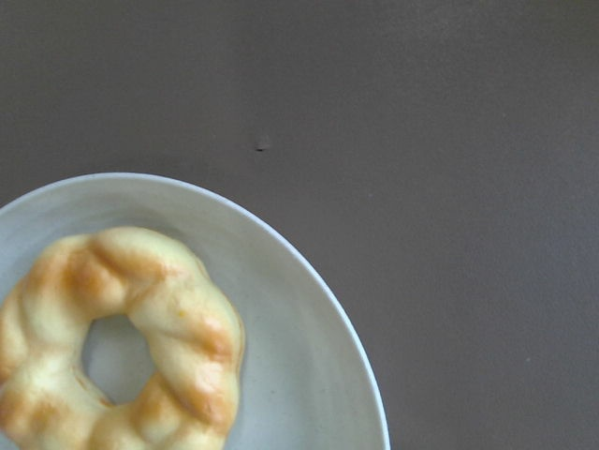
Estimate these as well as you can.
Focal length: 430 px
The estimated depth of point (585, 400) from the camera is 0.148 m.
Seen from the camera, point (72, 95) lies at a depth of 0.197 m.
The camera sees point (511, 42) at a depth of 0.159 m.
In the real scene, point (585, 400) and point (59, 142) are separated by 0.235 m, point to point.
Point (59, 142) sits 0.197 m from the camera.
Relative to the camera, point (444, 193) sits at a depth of 0.161 m.
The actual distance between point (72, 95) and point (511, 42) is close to 0.186 m.
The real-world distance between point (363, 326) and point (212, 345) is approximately 0.056 m.
